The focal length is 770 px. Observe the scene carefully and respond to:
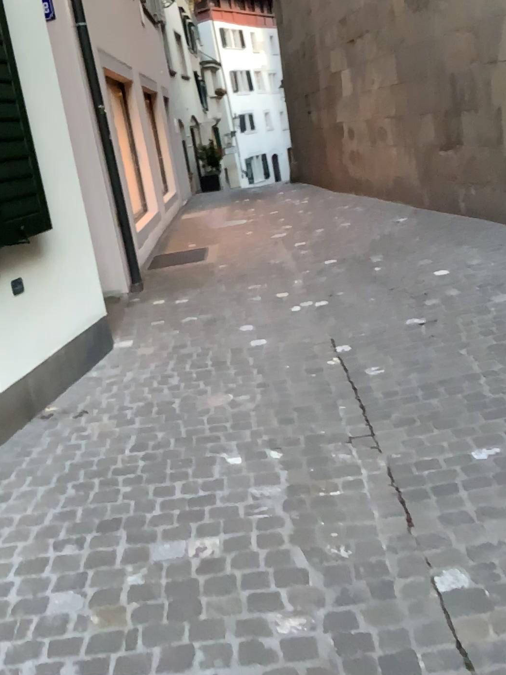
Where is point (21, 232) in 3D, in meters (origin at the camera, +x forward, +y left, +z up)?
(3.89, 1.18, 0.54)

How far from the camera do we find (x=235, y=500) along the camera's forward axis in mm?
2851

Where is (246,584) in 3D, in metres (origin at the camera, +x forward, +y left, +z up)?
(2.35, 0.02, -0.73)

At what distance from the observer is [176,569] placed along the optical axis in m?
2.46

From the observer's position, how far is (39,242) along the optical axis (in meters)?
4.12

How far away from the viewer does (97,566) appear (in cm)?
252

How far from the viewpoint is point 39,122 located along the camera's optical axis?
426cm

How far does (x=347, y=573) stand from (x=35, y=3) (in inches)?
145

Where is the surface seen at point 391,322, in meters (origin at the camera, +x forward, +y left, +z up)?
(4.64, -0.83, 0.09)

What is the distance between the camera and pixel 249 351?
15.0 feet

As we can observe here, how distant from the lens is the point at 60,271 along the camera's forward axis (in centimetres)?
440

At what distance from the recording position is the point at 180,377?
429 cm

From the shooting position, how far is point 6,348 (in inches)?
148

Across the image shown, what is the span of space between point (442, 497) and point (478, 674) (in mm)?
841

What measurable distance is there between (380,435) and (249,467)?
57 centimetres
